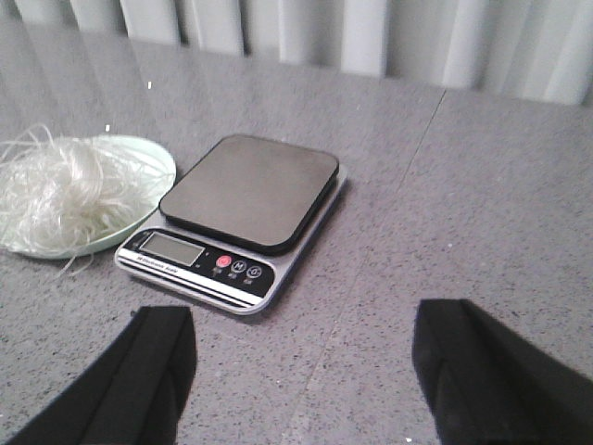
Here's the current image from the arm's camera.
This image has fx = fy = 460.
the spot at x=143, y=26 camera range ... 32.2 in.
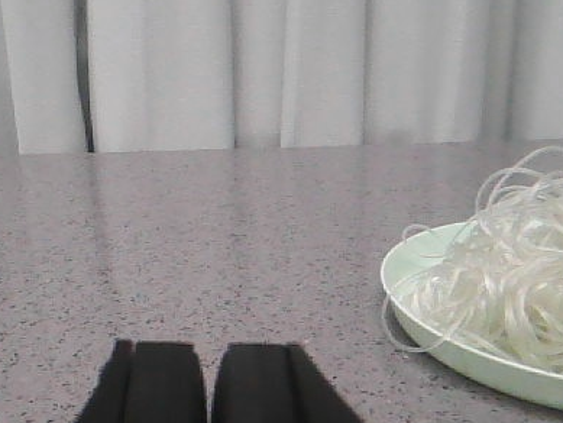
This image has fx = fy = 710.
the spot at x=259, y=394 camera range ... 4.0 in.
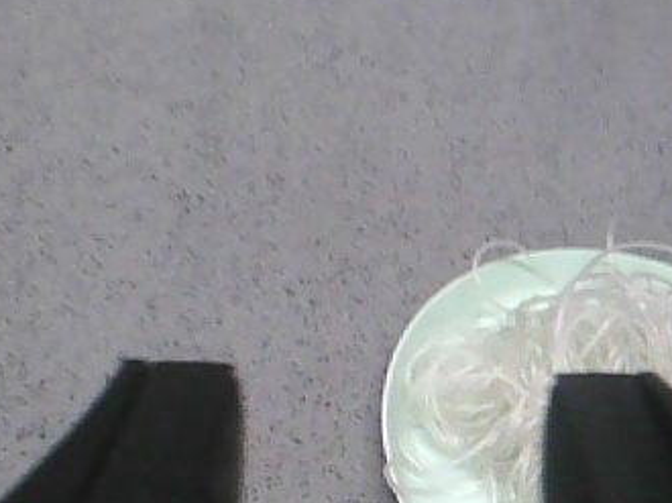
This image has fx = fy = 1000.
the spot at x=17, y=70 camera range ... 19.4 in.
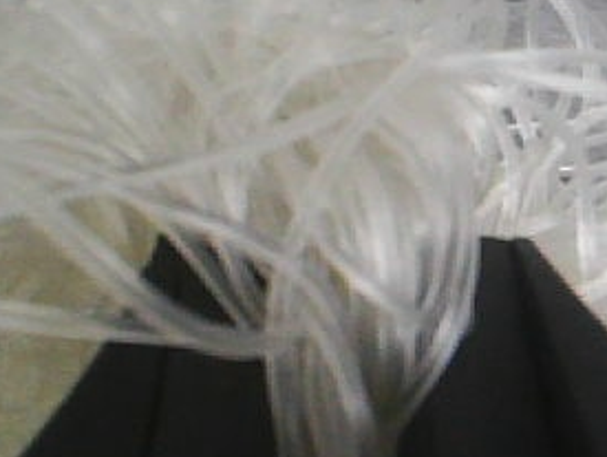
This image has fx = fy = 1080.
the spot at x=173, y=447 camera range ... 3.3 in.
